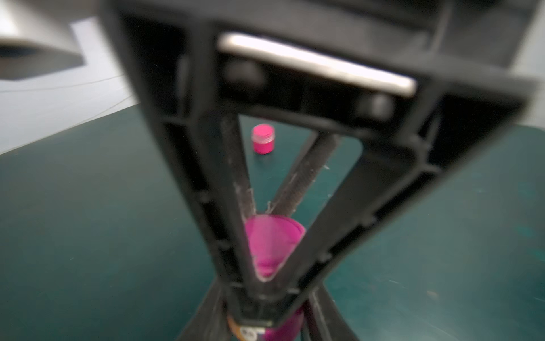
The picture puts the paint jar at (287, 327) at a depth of 6 centimeters.
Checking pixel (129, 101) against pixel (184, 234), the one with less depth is pixel (184, 234).
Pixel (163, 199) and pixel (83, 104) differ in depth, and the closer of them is pixel (163, 199).
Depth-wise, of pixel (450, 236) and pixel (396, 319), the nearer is pixel (396, 319).
